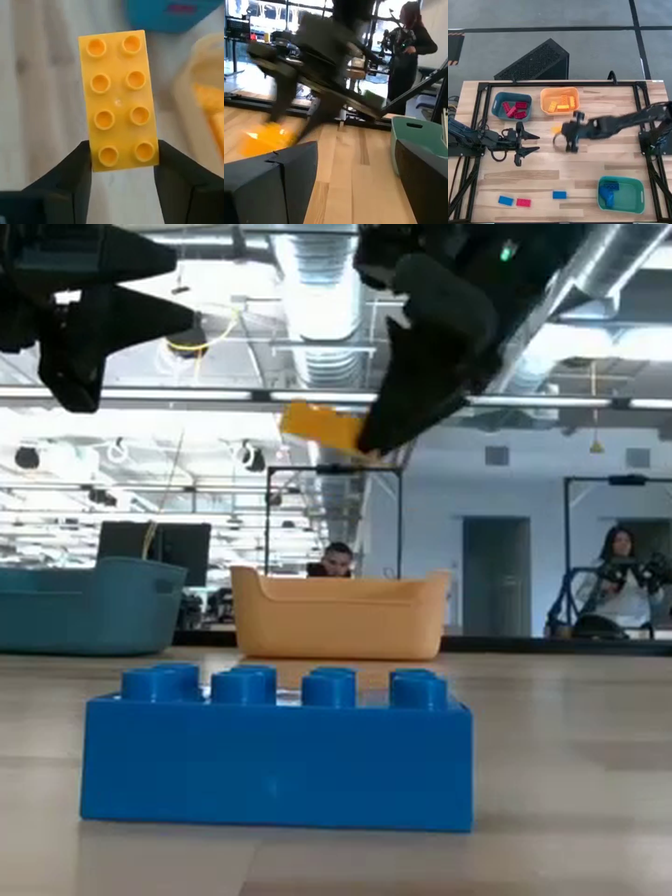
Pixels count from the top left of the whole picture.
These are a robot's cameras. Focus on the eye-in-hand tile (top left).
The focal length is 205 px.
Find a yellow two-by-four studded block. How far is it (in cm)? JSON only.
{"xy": [118, 95], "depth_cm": 9.3}
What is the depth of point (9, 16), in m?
0.280
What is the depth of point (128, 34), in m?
0.093
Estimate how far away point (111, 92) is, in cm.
9.3
